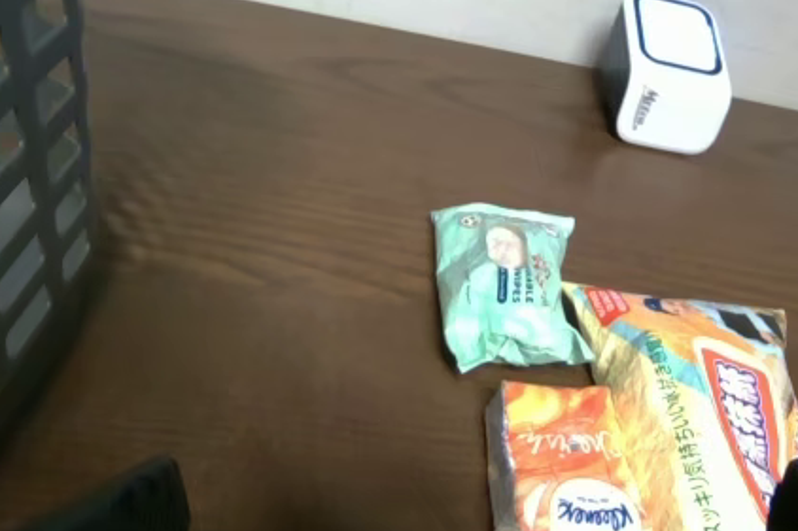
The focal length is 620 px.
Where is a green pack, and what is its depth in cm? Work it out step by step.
Location: (502, 246)
Edges: (439, 295), (560, 278)
Apparent size = √((560 − 439)² + (295 − 278)²) = 122 px
Physical size ≈ 6.2 cm
Depth = focal length × physical size / apparent size = 620 × 6.2 / 122 = 31.5 cm
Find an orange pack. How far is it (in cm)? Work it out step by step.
Location: (566, 490)
Edges: (490, 480), (629, 472)
Apparent size = √((629 − 490)² + (480 − 472)²) = 139 px
Physical size ≈ 5.5 cm
Depth = focal length × physical size / apparent size = 620 × 5.5 / 139 = 24.5 cm
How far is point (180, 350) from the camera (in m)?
0.267
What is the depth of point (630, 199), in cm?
44.4
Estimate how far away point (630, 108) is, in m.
0.478
